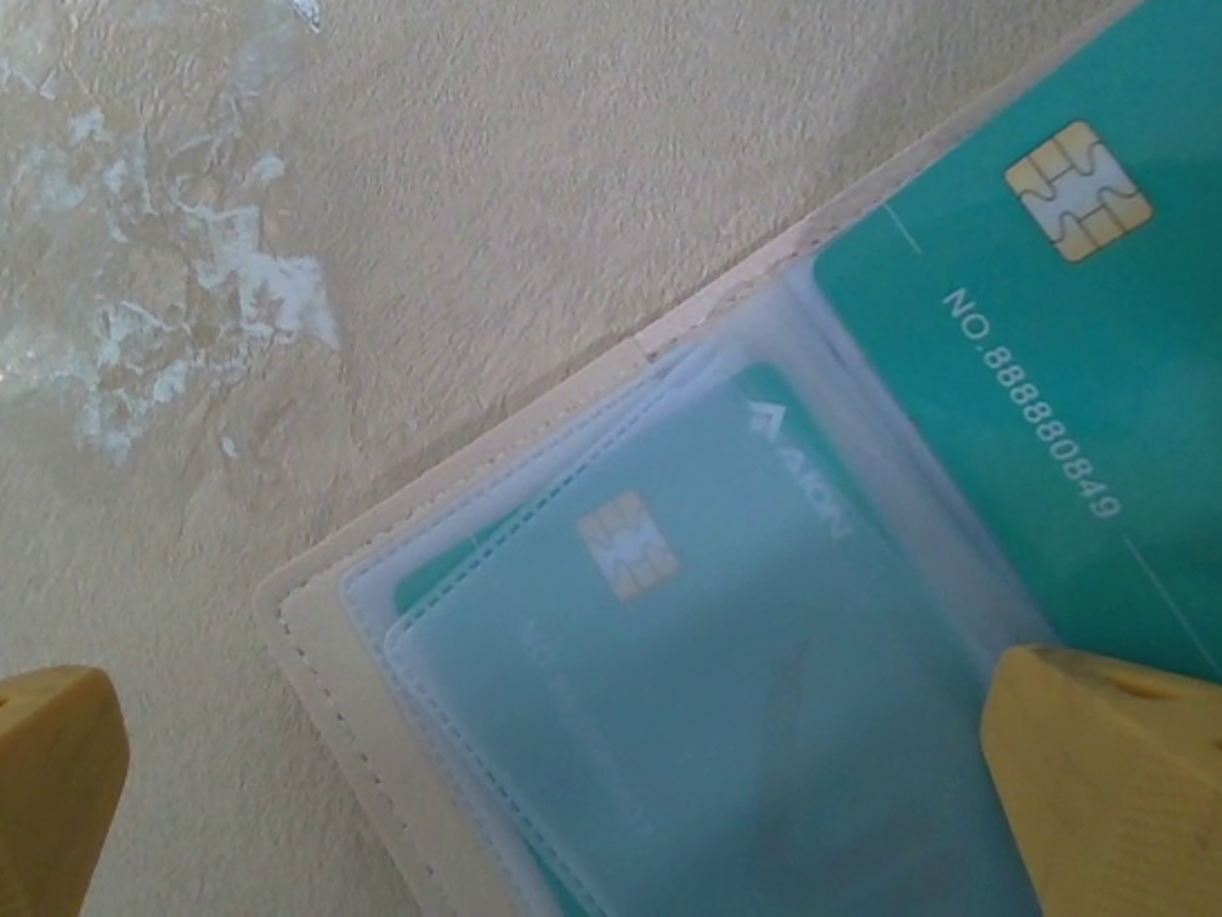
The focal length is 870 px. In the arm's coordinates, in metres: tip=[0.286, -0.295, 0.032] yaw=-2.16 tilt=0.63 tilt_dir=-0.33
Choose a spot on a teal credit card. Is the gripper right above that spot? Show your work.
Teal credit card: at (712, 695)
Going straight down, the gripper lands at: (557, 679)
Gap right in the picture ≈ 0.018 m
Gap up in the picture ≈ -0.001 m
Picture right, in the arm's axes = (cos(yaw), sin(yaw)) = (cos(-2.16), sin(-2.16)) = (-0.556, -0.831)
Picture up, in the arm's axes = (-sin(yaw), cos(yaw)) = (0.831, -0.556)
Move = gap right · picture right + gap up · picture up = 0.018 · (-0.556, -0.831) + (-0.001) · (0.831, -0.556) = (-0.011, -0.014) m
New position = tip + move = (0.286, -0.295) + (-0.011, -0.014) = (0.275, -0.309) m
Distance to move = √((-0.011)² + (-0.014)²) = 0.018 m
Lined up (within 0.02 m)? 0.018 < 0.02, so yes
